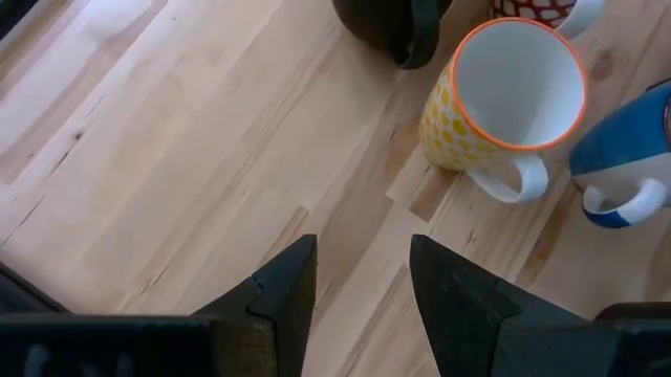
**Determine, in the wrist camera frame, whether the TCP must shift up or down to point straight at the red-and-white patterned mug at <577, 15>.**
Up.

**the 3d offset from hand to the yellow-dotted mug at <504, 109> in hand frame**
12 centimeters right, 2 centimeters up and 18 centimeters forward.

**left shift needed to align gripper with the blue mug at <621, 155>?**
No.

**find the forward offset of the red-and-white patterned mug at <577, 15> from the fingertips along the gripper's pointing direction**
16 centimeters.

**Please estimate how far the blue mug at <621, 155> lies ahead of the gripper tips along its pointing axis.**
14 centimeters.

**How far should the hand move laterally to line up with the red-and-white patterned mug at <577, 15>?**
15 centimeters right.

